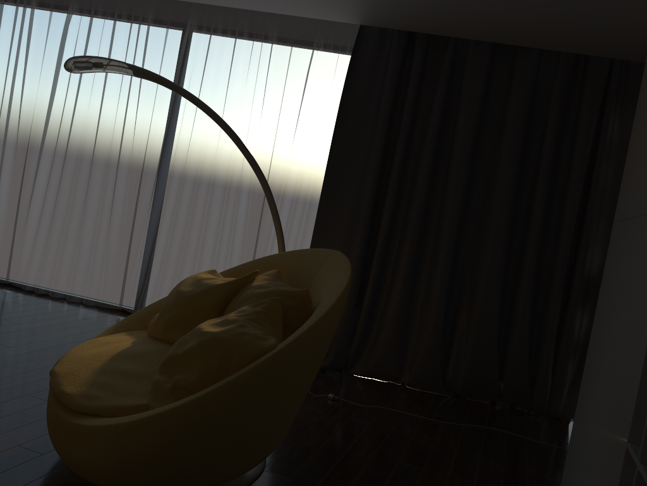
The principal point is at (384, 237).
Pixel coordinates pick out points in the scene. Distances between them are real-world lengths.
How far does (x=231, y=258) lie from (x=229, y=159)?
822mm

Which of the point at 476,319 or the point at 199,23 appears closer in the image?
the point at 476,319

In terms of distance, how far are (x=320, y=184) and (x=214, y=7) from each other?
172 centimetres

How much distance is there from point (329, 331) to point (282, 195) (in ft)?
8.29

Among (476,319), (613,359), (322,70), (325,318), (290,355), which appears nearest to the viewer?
(290,355)

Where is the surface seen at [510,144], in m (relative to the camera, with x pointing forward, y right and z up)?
(3.82, 0.86, 0.64)

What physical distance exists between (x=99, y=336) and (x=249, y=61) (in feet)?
8.74

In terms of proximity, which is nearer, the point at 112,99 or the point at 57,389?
the point at 57,389

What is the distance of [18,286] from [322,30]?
3.44 m

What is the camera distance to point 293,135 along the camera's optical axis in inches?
178

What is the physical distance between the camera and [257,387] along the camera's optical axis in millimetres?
1831

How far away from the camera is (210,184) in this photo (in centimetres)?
462

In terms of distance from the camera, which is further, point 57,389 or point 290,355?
point 57,389

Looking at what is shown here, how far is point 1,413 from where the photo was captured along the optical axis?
2542mm

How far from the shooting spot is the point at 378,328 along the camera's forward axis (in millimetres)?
4125

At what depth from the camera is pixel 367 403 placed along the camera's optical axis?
3.62 m

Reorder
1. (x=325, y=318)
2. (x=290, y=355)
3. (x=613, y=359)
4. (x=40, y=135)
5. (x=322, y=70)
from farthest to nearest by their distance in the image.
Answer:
(x=40, y=135) > (x=322, y=70) > (x=613, y=359) > (x=325, y=318) > (x=290, y=355)

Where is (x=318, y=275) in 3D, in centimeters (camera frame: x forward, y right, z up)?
(264, -32, -18)

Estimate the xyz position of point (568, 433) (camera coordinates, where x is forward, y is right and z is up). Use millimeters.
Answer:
(3780, 1252, -1333)

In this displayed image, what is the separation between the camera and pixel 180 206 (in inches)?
181

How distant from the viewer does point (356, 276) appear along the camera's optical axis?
400cm

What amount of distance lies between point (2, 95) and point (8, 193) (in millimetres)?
851

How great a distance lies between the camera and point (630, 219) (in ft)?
7.78
